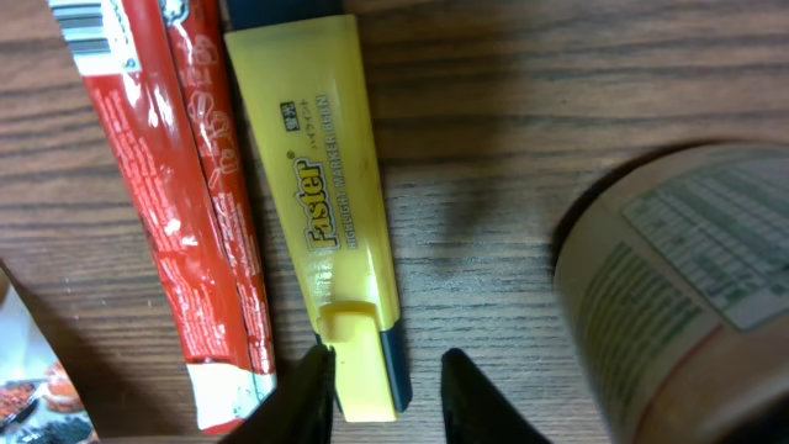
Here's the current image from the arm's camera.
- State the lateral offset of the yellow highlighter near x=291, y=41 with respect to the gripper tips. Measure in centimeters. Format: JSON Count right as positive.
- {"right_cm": -1.9}
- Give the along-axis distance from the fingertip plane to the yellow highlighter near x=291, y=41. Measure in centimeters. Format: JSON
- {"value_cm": 1.0}
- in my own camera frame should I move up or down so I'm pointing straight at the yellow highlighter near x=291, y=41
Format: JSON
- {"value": "up"}
